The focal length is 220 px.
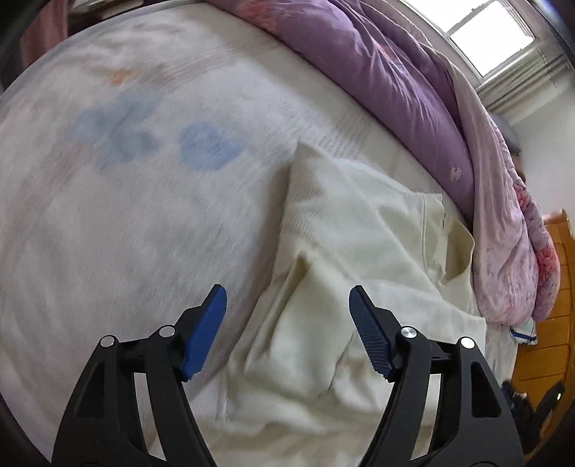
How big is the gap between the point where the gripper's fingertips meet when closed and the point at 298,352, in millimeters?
51

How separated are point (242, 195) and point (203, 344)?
0.407ft

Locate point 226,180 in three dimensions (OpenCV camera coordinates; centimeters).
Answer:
(-5.0, -4.1, 17.2)

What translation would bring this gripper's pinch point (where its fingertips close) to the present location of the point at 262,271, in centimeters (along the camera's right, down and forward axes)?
(-1.9, -0.4, 3.5)

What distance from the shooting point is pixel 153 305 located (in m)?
0.123

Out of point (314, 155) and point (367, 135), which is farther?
point (367, 135)

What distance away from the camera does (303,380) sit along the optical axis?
5.15 inches

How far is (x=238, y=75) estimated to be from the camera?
213 millimetres

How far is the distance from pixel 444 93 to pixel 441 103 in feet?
0.278

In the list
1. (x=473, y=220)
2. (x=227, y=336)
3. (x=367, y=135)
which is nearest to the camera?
(x=227, y=336)

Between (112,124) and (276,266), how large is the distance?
196mm

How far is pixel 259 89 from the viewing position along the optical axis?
22.0 centimetres

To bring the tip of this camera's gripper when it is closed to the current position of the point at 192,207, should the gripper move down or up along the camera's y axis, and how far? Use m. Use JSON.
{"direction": "up", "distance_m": 0.053}

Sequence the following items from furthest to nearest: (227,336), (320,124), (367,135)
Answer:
(367,135), (320,124), (227,336)

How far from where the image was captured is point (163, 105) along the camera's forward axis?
16.2 cm

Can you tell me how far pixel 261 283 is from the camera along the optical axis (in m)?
0.162

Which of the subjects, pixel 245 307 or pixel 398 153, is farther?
pixel 398 153

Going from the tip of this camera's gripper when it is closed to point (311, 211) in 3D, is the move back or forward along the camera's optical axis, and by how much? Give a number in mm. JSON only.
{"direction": "forward", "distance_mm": 43}

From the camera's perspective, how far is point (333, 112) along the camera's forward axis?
269 millimetres

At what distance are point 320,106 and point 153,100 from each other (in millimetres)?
207

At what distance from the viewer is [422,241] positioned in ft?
0.874

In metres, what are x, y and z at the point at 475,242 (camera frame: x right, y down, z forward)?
(0.436, 0.026, 0.371)

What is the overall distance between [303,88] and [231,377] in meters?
0.334

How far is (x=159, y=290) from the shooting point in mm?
128

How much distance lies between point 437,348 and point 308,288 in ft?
0.319

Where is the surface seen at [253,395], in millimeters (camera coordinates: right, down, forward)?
(-25, 118, 124)
